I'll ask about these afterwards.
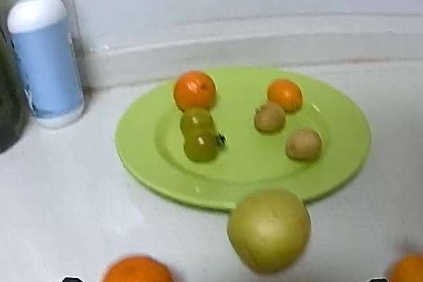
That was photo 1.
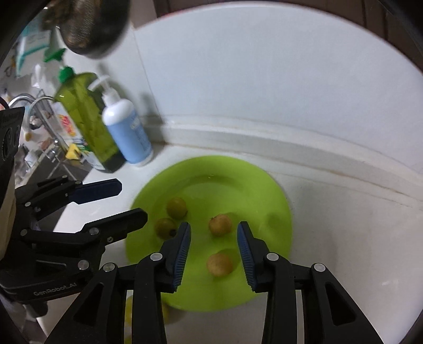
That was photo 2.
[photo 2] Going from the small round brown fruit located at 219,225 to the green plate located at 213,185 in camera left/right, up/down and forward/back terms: 0.7 cm left, 4.4 cm up and 6.1 cm forward.
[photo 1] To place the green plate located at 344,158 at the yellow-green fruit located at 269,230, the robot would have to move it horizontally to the left in the image.
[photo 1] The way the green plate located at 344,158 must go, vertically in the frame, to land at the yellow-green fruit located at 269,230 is down.
